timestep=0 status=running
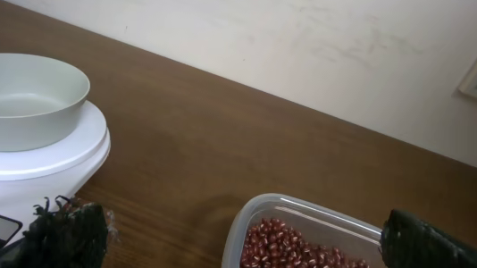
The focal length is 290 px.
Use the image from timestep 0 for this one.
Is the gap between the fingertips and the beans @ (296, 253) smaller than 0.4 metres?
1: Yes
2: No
1
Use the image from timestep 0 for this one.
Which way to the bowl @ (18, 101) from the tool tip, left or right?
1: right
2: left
2
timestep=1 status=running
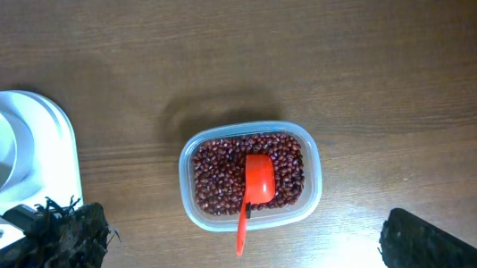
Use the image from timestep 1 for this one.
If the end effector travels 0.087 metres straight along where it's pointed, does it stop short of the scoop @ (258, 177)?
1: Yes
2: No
1
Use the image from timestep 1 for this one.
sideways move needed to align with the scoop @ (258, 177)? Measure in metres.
right 0.010 metres
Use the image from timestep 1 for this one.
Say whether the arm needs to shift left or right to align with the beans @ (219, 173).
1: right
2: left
2
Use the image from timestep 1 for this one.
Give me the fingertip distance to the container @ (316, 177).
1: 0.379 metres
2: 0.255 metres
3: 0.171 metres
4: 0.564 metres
2
